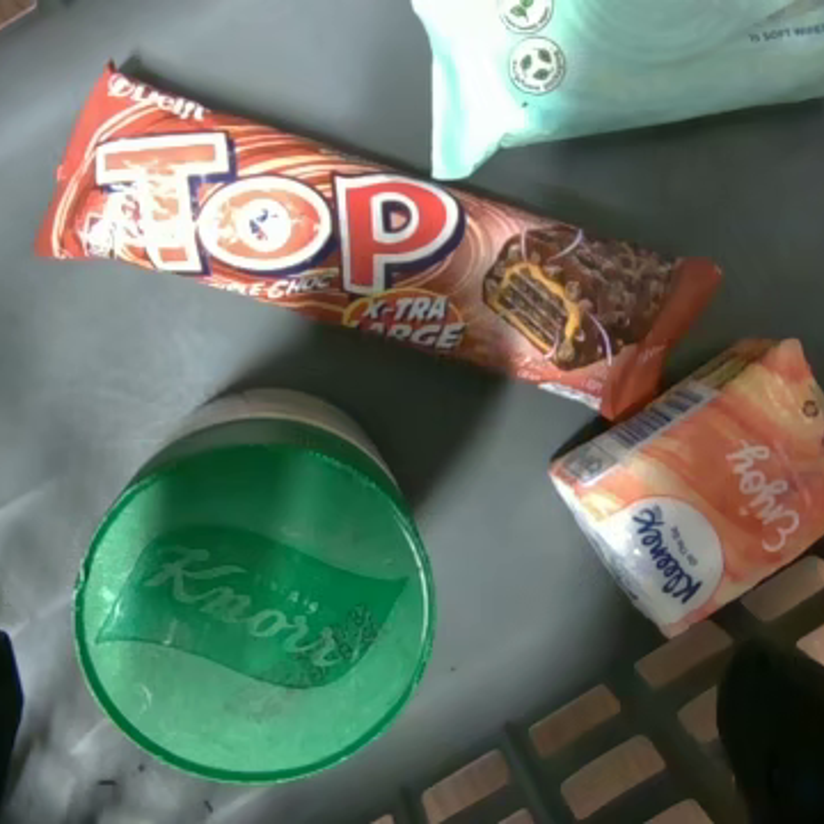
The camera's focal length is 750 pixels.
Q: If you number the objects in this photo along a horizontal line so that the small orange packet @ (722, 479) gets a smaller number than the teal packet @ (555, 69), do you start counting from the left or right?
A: Right.
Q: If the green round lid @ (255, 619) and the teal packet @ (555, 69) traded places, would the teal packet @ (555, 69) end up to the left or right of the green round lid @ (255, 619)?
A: Left.
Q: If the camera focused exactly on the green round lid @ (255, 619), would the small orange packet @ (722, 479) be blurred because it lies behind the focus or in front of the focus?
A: Behind the focus.
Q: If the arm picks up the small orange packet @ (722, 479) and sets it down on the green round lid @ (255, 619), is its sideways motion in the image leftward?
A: Yes.
